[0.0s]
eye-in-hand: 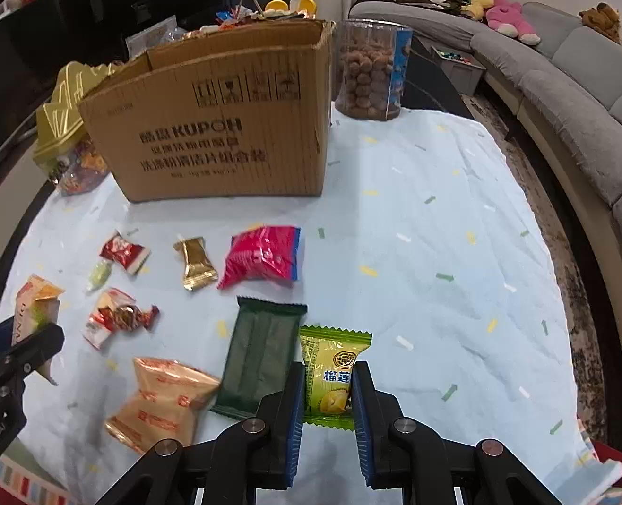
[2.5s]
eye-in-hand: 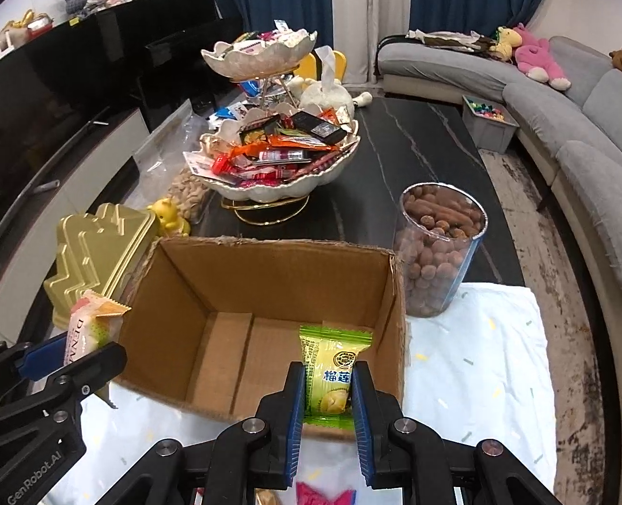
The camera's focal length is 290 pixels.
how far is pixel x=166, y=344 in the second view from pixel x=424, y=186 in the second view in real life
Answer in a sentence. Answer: The distance of pixel x=424, y=186 in the second view from pixel x=166, y=344 in the second view is about 13.4 in.
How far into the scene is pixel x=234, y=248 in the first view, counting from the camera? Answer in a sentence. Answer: The camera depth at pixel x=234, y=248 in the first view is 8.8 in.
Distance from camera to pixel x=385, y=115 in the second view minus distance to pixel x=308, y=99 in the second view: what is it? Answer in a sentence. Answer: The front-to-back separation from pixel x=308, y=99 in the second view back to pixel x=385, y=115 in the second view is 4.9 in.
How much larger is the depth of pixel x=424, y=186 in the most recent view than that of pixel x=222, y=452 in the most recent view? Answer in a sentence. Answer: The additional distance from the camera to pixel x=424, y=186 in the most recent view, beyond pixel x=222, y=452 in the most recent view, is 10.1 in.
